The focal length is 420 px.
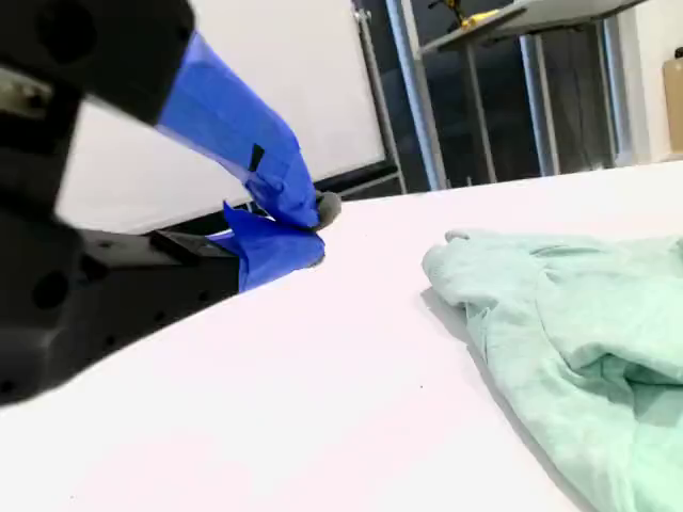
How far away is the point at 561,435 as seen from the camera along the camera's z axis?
0.107 meters

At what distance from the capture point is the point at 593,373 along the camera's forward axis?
121mm

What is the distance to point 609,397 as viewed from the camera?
0.114 m

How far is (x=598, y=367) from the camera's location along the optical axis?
0.400 ft

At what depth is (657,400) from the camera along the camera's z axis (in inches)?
4.39

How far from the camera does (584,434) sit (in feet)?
0.345

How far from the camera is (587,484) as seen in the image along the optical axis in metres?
0.095

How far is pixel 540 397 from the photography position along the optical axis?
0.395 feet

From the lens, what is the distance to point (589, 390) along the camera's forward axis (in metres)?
0.117
